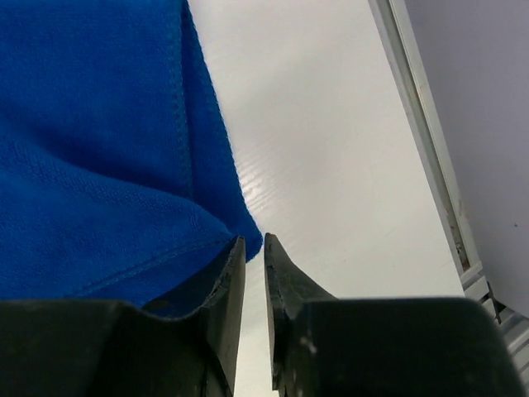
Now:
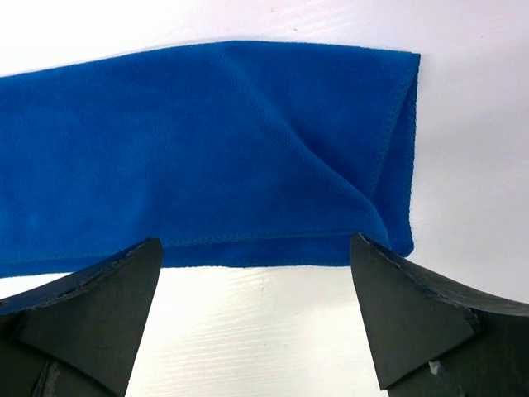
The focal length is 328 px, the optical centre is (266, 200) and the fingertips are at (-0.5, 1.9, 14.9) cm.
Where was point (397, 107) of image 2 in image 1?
[177, 71]
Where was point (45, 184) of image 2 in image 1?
out of view
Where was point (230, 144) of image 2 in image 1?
out of view
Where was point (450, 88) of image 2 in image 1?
[239, 35]
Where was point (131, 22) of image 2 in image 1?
out of view
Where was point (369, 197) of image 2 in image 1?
[187, 197]
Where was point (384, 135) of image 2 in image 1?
[175, 113]
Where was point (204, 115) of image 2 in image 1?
out of view
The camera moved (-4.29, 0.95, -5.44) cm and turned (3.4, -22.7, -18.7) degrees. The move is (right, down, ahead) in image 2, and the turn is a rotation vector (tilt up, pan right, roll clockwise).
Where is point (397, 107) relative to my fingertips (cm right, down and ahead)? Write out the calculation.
Match in image 1: (177, 71)
Lens distortion: small
Without the rotation = (177, 71) rotated by (-3.4, 22.7, 18.7) degrees = (349, 93)
Parallax in x = 349 - 397 = -48 px
Pixels from centre = 349 - 266 = 83 px
Depth = (focal length * move right - pixels from centre * move ahead) / parallax = (328 * (-4.29) - 83 * (-5.44)) / (-48) = (-1407.12 - (-451.52)) / (-48) = -955.6 / (-48) = 19.9 cm
Right of the camera = (x - centre x) * depth / focal length = (397 - 266) * 19.9 / 328 = 7.9 cm
Down from the camera = (y - centre y) * depth / focal length = (107 - 200) * 19.9 / 328 = -5.6 cm
From the fingertips = (right, down, depth) - fingertips = (7.9, -5.6, 19.9) - (-0.5, 1.9, 14.9) = (8.4, -7.5, 5.0) cm
Between the fingers? no
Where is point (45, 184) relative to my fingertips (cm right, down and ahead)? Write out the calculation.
Match in image 1: out of view, so can't triangulate
Estimated depth ≈ 24.5 cm
Right of the camera ≈ -16.8 cm
Down from the camera ≈ -1.3 cm
From the fingertips = (right, down, depth) - fingertips = (-16.8, -1.3, 24.5) - (-0.5, 1.9, 14.9) = (-16.3, -3.2, 9.6) cm
Between the fingers? no
